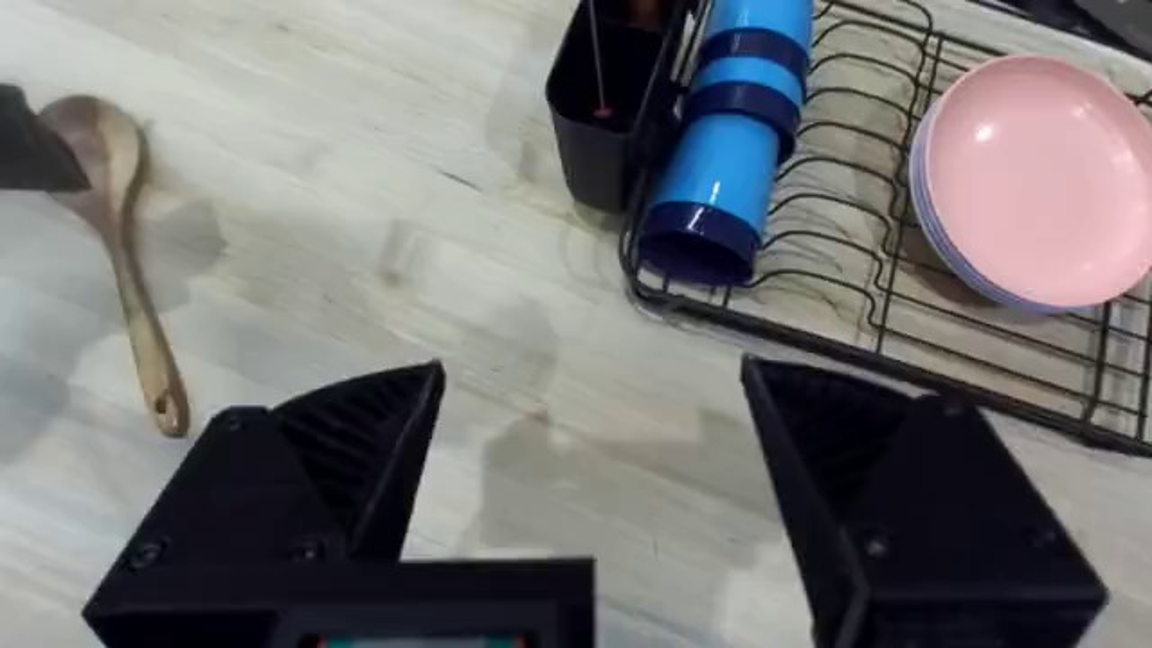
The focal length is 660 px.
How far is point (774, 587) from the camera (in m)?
0.430
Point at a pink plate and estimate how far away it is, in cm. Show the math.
Location: (1035, 179)
Edge pixels: (1030, 54), (1030, 310)
Apparent span = 310 - 54 = 256 px
Actual span: about 17.8 cm
Depth = focal length * actual span / apparent span = 660 * 17.8 / 256 = 45.9 cm
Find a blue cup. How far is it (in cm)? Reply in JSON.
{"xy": [720, 134], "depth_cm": 39.8}
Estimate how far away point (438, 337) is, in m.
0.447
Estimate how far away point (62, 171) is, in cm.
33.1
